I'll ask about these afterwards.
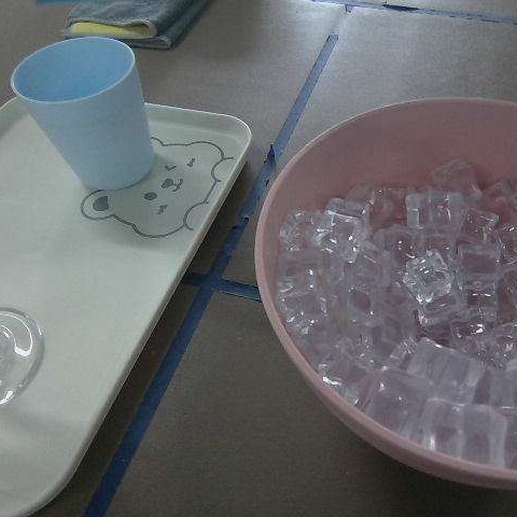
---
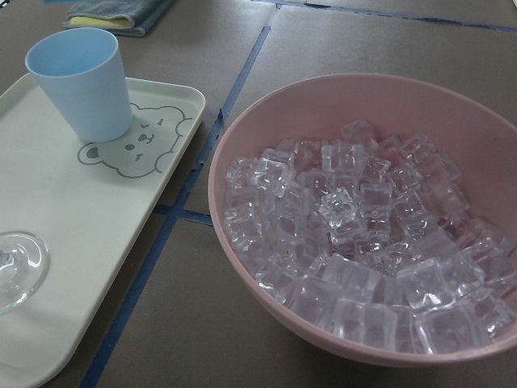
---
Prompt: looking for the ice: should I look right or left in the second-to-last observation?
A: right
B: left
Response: A

